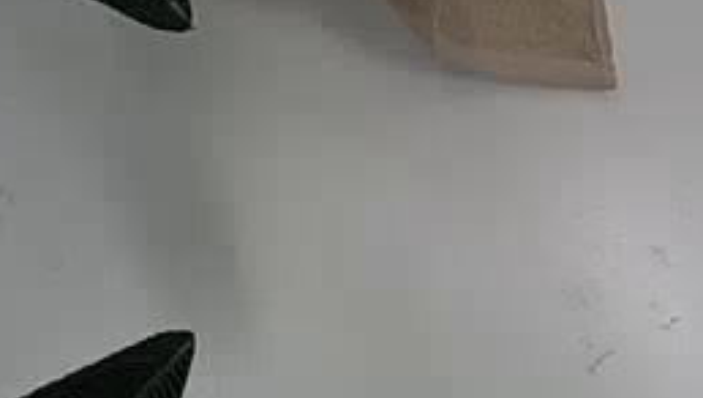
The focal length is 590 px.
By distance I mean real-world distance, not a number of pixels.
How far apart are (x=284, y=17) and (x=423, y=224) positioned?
0.12 meters

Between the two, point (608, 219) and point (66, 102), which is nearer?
point (66, 102)

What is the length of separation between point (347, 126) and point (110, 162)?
0.10m

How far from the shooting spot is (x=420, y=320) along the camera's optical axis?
0.882 ft

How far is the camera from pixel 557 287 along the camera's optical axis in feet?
0.94

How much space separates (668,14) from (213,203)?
286mm

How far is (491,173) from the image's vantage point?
29.0 cm

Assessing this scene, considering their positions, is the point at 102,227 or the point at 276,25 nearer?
the point at 102,227

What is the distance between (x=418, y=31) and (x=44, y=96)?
6.65 inches

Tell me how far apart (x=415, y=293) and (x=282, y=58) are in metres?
0.13

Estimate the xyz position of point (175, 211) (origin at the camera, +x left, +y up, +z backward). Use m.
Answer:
(0.072, -0.005, -0.259)

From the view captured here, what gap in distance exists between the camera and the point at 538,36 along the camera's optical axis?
1.007 feet

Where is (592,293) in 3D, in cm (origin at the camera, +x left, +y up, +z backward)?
(-12.2, -4.8, -28.8)

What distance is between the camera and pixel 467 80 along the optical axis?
297 mm

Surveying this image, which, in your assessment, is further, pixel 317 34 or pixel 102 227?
pixel 317 34

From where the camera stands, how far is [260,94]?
276 mm

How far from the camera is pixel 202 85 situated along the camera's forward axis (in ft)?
0.89

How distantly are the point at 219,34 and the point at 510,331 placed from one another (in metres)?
0.19

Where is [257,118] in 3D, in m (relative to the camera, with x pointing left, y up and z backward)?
(0.041, 0.037, -0.273)

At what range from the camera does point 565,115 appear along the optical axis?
306 mm

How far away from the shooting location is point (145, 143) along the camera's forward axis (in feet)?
0.86
